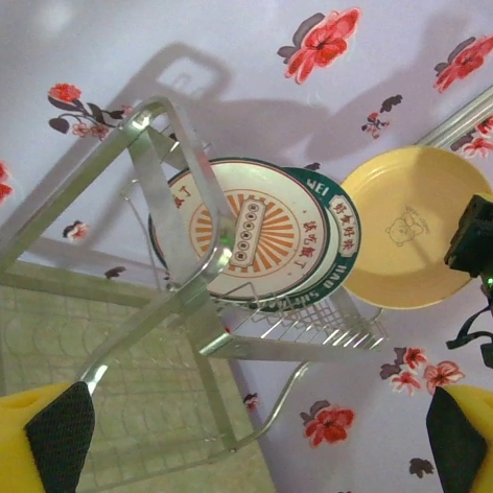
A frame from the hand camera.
The orange-patterned plate @ (275, 258) is to the right of the end effector, true? Answer yes or no.
Answer:
yes
How far does the TCP still need to travel forward to reach the level of the orange-patterned plate @ (275, 258)?
Answer:
27.9 cm
